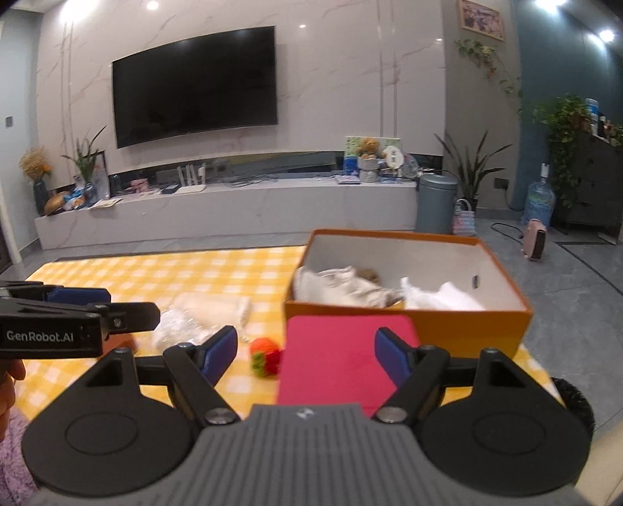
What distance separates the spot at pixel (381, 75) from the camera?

About 162.4 centimetres from the camera.

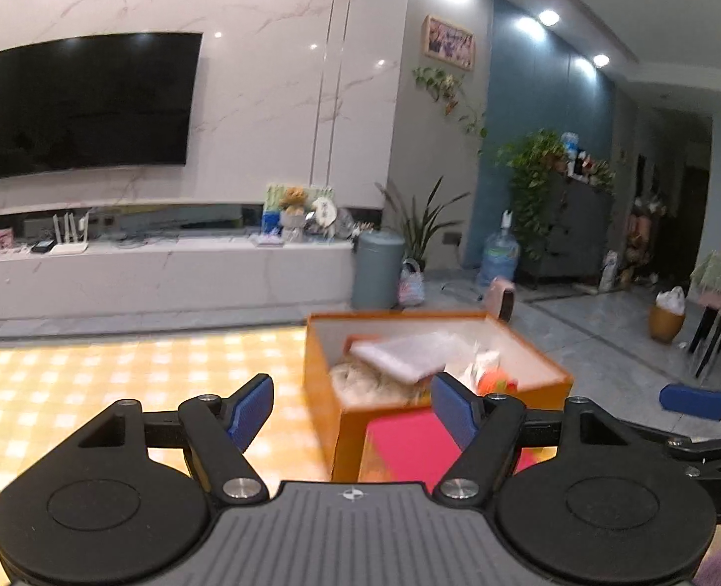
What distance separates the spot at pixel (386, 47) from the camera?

About 186.5 centimetres from the camera.

